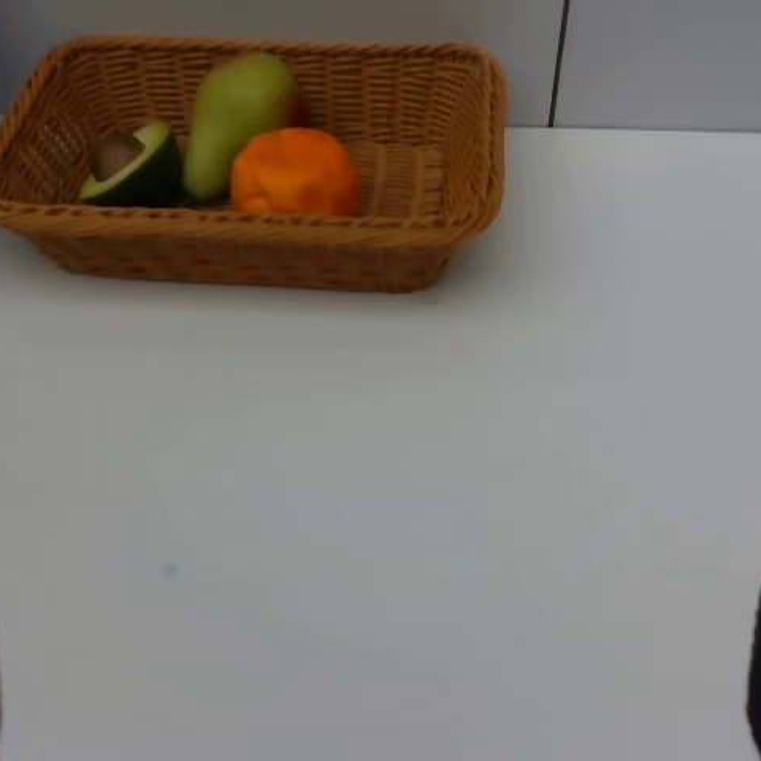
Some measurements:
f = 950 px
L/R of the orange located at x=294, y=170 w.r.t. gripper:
left
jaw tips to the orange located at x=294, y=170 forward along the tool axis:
17.3 inches
